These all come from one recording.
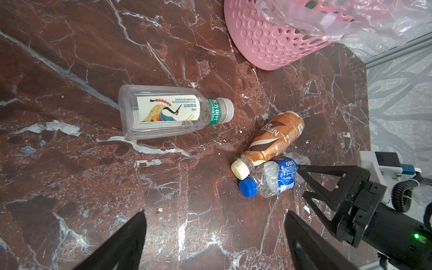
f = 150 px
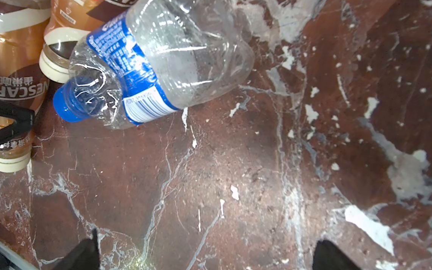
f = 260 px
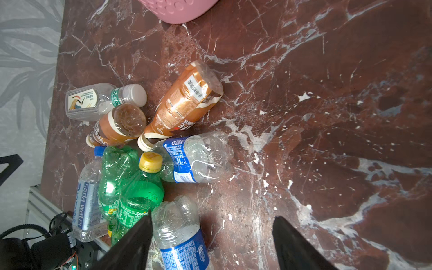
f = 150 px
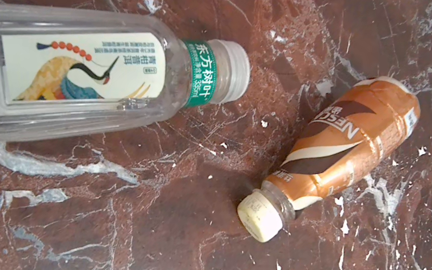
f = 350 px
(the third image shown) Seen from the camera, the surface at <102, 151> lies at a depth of 29.7 centimeters.
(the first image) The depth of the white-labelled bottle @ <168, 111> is 18.0 centimeters.
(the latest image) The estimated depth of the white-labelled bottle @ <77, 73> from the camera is 15.9 centimeters.
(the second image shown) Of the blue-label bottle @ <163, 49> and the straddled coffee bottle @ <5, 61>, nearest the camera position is the blue-label bottle.
